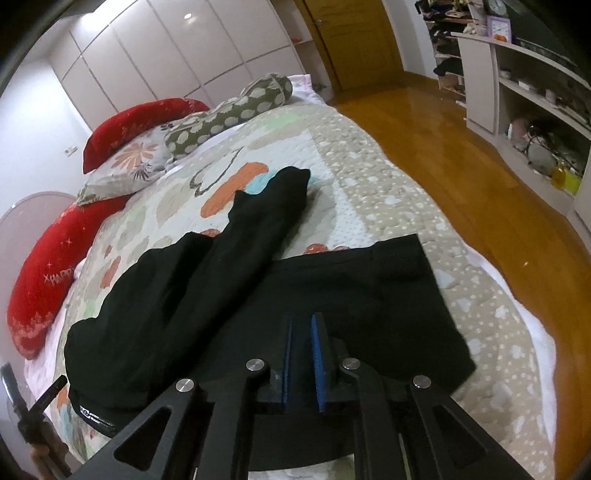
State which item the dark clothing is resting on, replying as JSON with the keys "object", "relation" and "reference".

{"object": "dark clothing", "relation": "on", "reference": "bed"}

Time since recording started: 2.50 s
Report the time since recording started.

The time since recording started is 2.50 s.

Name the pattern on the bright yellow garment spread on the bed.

The garment is black and plain.

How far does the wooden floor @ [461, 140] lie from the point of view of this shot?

approx. 97.1 centimeters

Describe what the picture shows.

A black gripper reaches over a bed with a patterned quilt, where dark clothing is spread out near red and patterned pillows, with a wooden floor and open shelves beyond.

